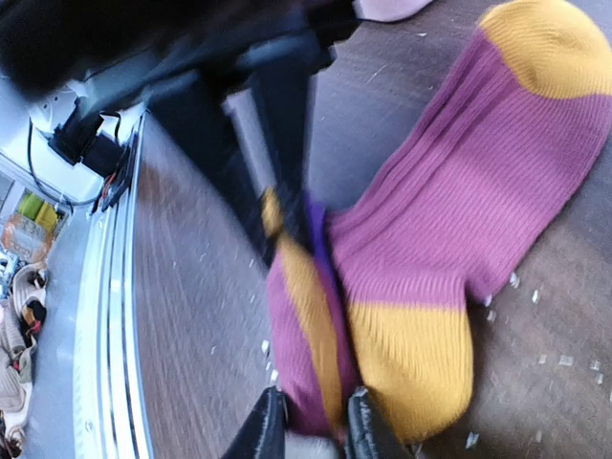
Estimate the distance between the camera and point x=543, y=268.
8.4cm

Estimate the distance between the camera and point x=588, y=252.
7.6cm

Estimate the distance between the camera and point x=144, y=201.
31.8cm

